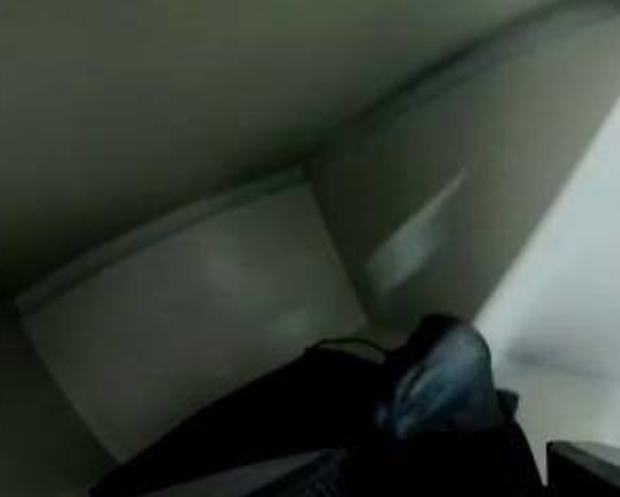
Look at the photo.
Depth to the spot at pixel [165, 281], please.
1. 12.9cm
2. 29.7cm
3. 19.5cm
2. 29.7cm
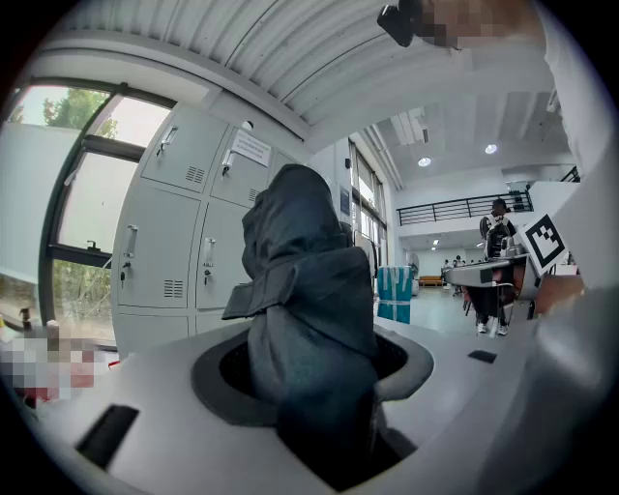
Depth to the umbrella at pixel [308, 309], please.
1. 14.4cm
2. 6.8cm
2. 6.8cm
